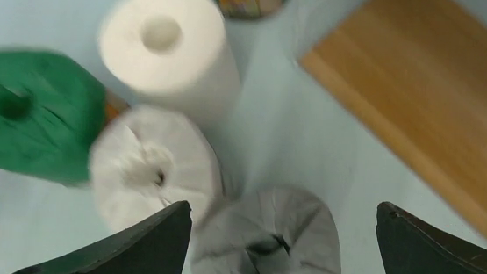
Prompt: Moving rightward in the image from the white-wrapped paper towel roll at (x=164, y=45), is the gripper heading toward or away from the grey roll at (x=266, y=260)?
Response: toward

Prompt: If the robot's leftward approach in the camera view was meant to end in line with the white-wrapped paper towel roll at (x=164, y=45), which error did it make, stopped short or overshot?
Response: stopped short

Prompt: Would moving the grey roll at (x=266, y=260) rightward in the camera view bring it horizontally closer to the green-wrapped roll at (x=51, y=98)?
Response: no

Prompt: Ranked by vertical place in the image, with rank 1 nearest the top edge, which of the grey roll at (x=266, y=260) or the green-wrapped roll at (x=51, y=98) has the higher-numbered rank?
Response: the grey roll

